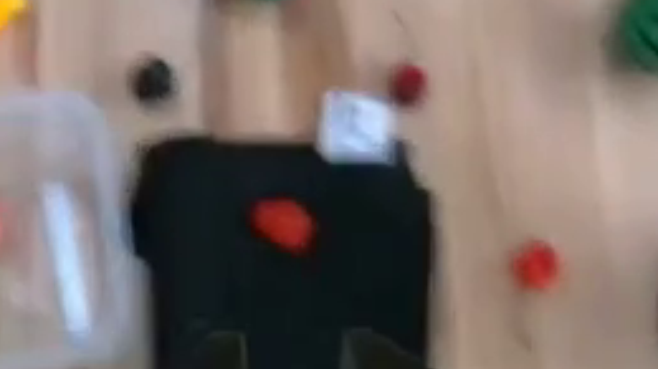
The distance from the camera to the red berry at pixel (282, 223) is 42.0 cm.
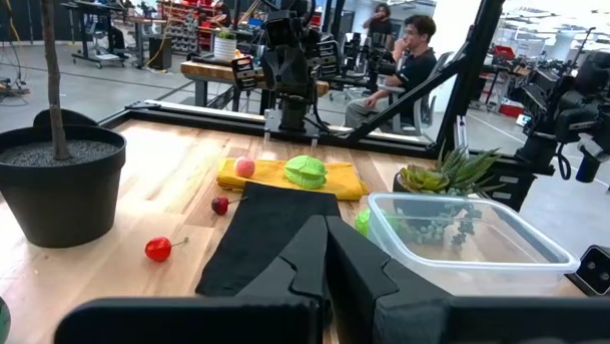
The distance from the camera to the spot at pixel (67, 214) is 30.4 cm.
